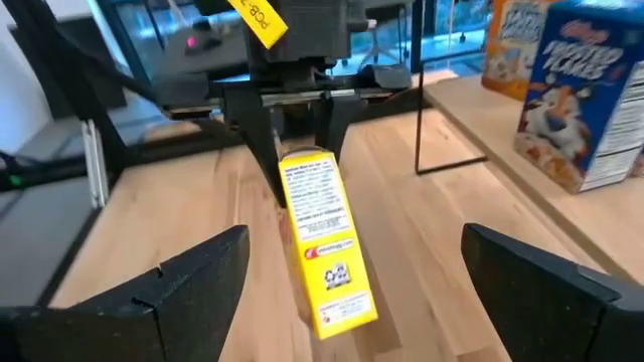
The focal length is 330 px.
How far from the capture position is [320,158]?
22.5 centimetres

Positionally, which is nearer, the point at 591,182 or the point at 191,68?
the point at 591,182

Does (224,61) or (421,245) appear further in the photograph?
(224,61)

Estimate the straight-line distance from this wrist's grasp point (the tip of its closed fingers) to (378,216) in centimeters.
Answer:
35.5

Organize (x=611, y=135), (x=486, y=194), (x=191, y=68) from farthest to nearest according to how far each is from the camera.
(x=191, y=68) → (x=486, y=194) → (x=611, y=135)

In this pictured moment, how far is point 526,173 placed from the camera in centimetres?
27.0

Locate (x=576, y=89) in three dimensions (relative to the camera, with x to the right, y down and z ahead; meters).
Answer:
(0.169, -0.063, 0.221)

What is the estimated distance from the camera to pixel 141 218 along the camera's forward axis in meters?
0.517

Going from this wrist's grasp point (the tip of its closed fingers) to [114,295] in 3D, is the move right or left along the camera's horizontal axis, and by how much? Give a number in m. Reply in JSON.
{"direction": "left", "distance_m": 0.052}

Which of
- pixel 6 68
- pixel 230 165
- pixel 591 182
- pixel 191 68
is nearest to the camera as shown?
pixel 591 182

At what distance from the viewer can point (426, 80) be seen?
0.780 meters

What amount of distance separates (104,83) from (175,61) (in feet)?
1.526

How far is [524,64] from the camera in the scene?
0.345m

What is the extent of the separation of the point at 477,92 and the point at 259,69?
28.8cm

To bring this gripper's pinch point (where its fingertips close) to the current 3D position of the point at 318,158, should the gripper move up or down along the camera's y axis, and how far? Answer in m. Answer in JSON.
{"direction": "up", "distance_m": 0.035}

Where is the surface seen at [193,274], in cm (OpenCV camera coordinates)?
(-3.0, 2.1, 7.2)

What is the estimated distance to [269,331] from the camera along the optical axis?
34.4 cm

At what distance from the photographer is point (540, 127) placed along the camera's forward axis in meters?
0.258

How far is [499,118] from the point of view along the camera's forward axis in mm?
343

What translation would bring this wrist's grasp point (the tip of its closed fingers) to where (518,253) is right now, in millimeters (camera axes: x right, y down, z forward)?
(36, -1, -29)

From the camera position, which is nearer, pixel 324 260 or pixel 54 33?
pixel 324 260

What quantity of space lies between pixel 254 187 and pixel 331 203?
347 millimetres

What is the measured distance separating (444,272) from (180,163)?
516 millimetres

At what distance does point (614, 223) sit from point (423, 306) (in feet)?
0.619

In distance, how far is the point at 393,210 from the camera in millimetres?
463

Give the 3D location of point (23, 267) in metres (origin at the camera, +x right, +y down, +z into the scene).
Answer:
(-0.435, 0.123, 0.461)

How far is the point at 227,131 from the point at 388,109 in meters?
0.333
